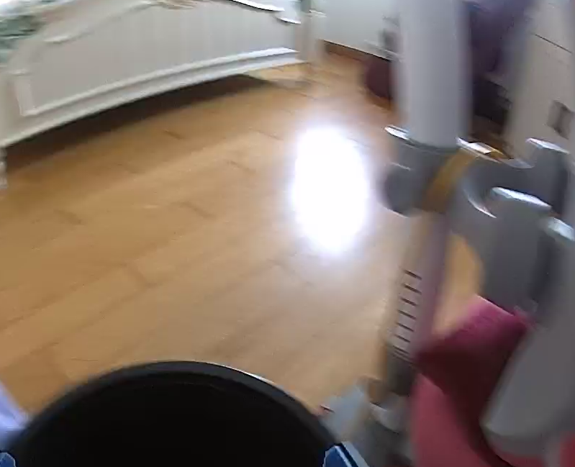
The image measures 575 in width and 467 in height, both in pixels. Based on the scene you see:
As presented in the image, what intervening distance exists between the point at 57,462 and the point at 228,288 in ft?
2.47

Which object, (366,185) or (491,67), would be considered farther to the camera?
(491,67)

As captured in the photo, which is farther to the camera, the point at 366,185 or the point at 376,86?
the point at 376,86

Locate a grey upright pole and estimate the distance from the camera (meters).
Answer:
(425,93), 0.420 meters

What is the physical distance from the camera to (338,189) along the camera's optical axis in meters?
1.50

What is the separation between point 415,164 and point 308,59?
2.21 metres

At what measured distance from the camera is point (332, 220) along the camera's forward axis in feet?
4.38

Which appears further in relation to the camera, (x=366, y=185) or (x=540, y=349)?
(x=366, y=185)

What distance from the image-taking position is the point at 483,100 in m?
2.26

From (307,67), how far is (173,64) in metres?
0.97

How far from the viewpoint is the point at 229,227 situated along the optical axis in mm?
1235

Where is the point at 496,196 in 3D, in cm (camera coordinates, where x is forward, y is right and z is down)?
(32.3, 16.7, -3.7)

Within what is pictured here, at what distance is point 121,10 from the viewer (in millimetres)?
1443

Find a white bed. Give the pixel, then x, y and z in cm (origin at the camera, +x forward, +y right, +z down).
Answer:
(137, 43), at (157.8, -53.0, -78.0)

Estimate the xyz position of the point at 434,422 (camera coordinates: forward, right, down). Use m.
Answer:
(0.400, 0.156, 0.175)

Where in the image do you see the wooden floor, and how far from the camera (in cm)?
(109, 245), 111.0 cm

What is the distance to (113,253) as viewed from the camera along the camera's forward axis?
1.08 m

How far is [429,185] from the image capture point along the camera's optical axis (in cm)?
41.8

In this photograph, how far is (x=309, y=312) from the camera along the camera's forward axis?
1011 mm

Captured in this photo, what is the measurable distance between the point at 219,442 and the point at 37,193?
1257 mm
